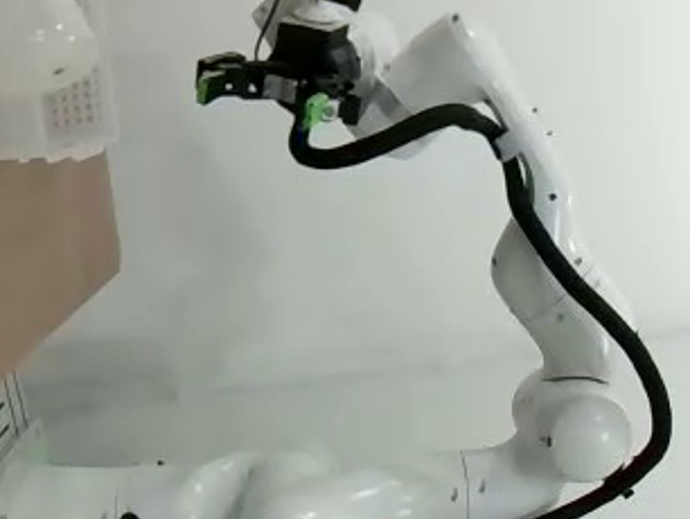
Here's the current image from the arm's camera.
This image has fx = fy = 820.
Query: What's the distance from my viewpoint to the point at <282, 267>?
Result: ~1.74 m.
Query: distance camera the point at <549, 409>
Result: ~0.86 m.
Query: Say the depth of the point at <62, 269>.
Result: ~0.80 m.
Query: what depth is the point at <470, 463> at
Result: ~0.88 m.
